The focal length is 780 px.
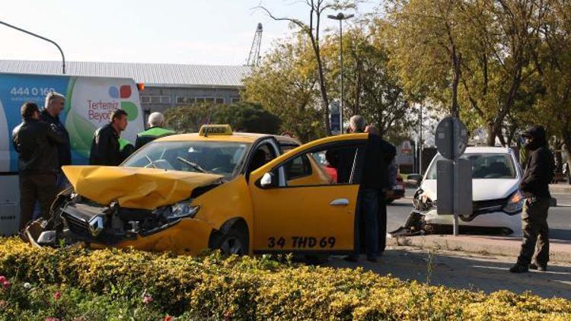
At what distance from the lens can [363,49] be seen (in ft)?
175

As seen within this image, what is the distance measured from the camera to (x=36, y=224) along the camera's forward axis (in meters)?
7.75

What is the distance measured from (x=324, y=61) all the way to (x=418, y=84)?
57.4ft

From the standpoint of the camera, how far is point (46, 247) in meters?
6.97

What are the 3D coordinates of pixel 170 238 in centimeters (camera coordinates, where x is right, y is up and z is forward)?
(-105, -71, 713)

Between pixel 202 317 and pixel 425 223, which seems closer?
pixel 202 317

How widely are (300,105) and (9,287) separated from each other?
54529mm

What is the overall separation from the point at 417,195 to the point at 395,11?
2388 centimetres

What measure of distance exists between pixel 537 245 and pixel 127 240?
17.1ft

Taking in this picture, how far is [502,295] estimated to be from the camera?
505 cm

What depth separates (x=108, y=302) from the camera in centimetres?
591

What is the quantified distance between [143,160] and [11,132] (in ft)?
9.02

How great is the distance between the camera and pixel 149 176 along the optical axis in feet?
24.2

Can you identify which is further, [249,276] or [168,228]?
[168,228]

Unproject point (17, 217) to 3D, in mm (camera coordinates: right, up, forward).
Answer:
(-3662, -784, 10672)

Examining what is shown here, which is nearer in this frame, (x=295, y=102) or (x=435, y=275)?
(x=435, y=275)

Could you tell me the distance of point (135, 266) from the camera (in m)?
6.05

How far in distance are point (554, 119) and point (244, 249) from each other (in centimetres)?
3303

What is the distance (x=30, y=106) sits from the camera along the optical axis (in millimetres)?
9602

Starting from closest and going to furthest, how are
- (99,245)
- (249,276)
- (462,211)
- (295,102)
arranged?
(249,276) → (99,245) → (462,211) → (295,102)

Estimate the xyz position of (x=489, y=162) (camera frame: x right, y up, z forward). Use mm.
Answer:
(3654, -34, 14031)

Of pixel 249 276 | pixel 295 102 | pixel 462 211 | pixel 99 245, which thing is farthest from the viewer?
pixel 295 102

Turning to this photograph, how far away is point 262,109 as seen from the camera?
210ft
